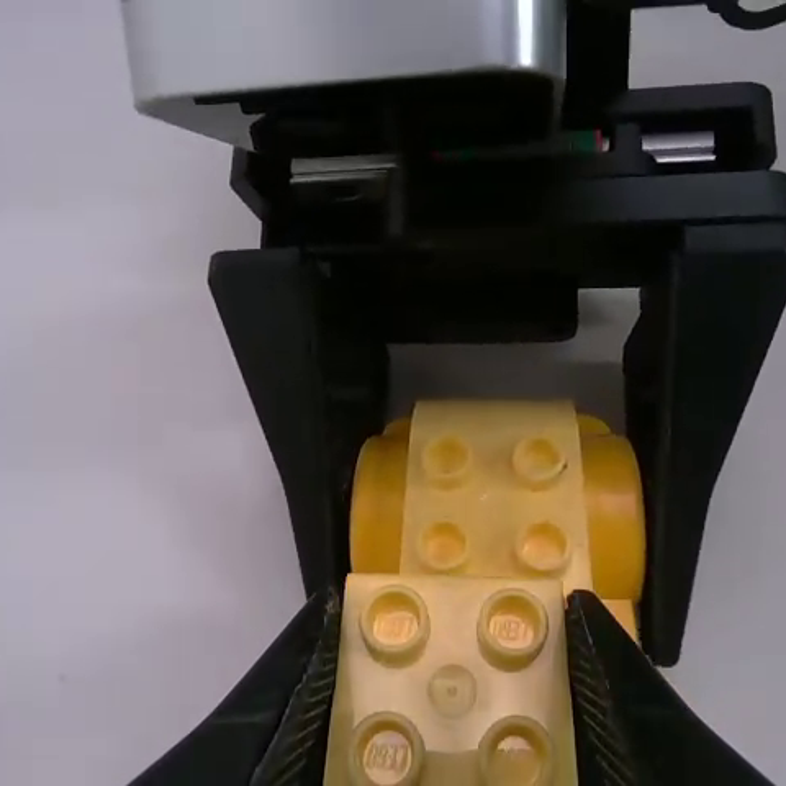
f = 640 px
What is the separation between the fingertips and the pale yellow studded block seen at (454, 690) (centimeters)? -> 1.0 centimeters
